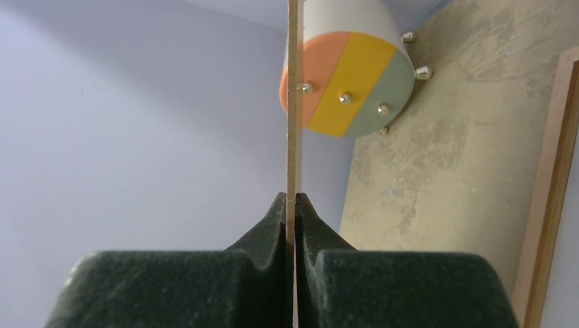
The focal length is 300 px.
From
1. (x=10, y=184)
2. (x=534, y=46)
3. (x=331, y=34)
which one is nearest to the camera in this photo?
(x=534, y=46)

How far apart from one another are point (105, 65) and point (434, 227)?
790mm

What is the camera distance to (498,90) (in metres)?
0.38

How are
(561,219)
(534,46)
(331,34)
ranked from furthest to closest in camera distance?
(331,34)
(534,46)
(561,219)

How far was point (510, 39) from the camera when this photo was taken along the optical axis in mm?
376

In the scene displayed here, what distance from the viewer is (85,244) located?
0.70 m

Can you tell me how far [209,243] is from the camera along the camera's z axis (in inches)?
29.87

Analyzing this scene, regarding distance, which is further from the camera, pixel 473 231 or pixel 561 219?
pixel 473 231

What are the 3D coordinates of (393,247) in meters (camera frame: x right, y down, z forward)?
(0.180, 0.142, 0.540)

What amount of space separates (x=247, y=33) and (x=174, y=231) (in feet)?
1.78

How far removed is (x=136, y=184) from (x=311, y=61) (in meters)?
0.52

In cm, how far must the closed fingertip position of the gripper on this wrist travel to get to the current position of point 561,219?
29.0

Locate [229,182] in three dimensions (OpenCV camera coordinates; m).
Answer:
(-0.169, 0.035, 0.767)

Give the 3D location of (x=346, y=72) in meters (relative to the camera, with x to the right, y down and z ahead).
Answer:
(0.087, -0.164, 0.500)

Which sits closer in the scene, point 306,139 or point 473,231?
point 473,231

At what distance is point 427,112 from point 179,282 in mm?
552

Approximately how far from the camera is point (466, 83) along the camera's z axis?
437 millimetres

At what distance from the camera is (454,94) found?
0.46 meters

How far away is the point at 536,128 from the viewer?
0.32 meters

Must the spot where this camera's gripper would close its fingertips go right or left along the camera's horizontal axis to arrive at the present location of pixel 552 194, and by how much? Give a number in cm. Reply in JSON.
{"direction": "right", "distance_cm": 25.2}

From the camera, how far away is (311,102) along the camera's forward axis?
55.5 cm

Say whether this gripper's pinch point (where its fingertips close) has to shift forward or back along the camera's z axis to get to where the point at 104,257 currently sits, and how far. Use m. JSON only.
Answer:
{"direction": "back", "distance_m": 0.115}

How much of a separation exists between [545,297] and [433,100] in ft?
1.09

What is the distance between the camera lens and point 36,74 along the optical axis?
26.67 inches

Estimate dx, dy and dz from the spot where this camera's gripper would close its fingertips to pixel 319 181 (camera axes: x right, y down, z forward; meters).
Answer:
(0.069, 0.018, 0.661)

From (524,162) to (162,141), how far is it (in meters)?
0.71
